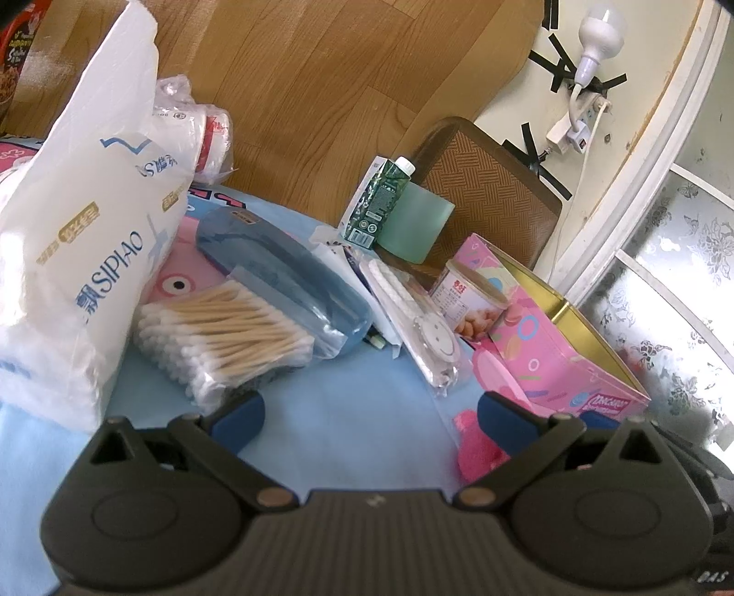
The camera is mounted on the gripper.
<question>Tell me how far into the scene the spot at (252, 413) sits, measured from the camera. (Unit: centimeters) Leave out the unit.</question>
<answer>12.2</answer>
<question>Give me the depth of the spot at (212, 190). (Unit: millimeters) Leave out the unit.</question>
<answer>327</answer>
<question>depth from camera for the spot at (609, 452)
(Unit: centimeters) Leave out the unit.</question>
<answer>6.5</answer>
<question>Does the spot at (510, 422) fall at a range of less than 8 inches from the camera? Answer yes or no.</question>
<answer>yes</answer>
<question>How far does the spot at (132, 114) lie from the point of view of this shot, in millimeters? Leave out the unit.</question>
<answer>117</answer>
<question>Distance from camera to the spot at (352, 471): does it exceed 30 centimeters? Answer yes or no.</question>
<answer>no</answer>
